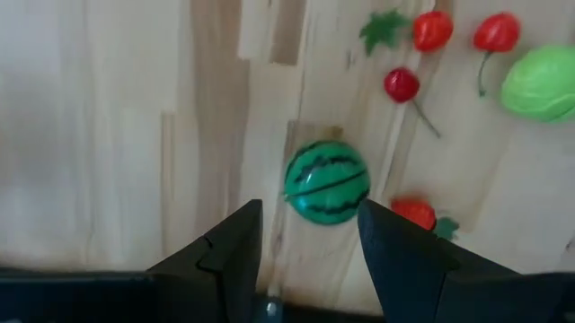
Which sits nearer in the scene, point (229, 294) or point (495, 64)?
point (229, 294)

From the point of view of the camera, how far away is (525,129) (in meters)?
0.233

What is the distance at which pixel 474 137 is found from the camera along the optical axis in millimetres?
237

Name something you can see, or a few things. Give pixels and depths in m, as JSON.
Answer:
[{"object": "dark-striped green ball", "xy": [327, 182], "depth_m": 0.192}]

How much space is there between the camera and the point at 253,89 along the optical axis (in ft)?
0.743

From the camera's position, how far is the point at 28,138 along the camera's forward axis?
0.790ft

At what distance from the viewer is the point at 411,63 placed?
21.4 centimetres

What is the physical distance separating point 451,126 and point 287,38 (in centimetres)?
14.8

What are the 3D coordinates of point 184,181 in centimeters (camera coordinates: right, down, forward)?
(-9.2, 1.5, 25.4)

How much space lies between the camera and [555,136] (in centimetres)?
23.6

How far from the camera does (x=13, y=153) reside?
0.245 metres

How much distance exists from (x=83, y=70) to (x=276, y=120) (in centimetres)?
15.4

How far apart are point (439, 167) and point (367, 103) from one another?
0.086m

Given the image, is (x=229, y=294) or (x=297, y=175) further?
(x=297, y=175)

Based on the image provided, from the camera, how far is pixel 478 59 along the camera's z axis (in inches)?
8.44

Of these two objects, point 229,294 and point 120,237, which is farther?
point 120,237

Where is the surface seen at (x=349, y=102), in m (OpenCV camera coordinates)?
(0.046, -0.048, 0.224)
